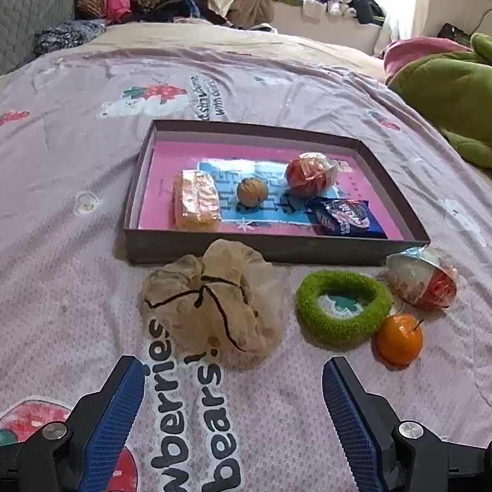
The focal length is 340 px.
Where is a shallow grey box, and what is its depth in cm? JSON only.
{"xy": [275, 248], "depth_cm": 29.5}
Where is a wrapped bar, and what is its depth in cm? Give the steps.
Pixel: (195, 200)
Edge pixels: (173, 200), (218, 200)
Apparent size = 218 − 173 = 45 px
Real size ≈ 4.2 cm
Depth = focal length × real size ÷ apparent size = 340 × 4.2 ÷ 45 = 31.7 cm
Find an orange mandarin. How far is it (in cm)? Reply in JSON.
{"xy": [400, 340], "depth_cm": 22.8}
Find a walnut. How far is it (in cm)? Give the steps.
Pixel: (252, 191)
Edge pixels: (235, 194), (269, 190)
Apparent size = √((269 − 235)² + (194 − 190)²) = 34 px
Real size ≈ 3.4 cm
Depth = focal length × real size ÷ apparent size = 340 × 3.4 ÷ 34 = 34.0 cm
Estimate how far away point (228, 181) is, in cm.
38.1
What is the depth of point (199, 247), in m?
0.286
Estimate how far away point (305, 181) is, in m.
0.337
